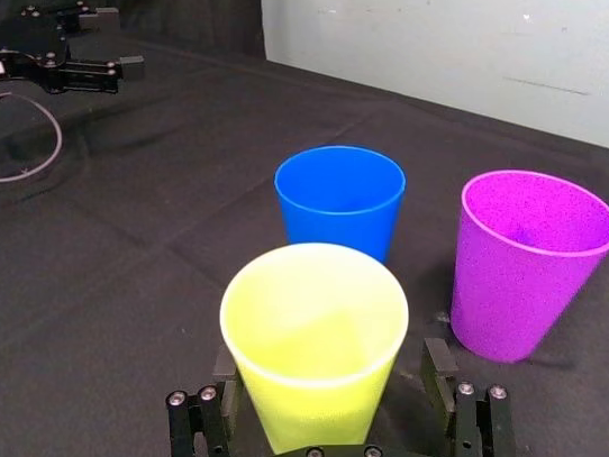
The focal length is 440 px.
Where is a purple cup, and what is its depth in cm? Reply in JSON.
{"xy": [536, 234], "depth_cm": 22.8}
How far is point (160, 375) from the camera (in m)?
0.224
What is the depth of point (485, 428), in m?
0.142
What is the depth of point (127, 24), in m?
0.813
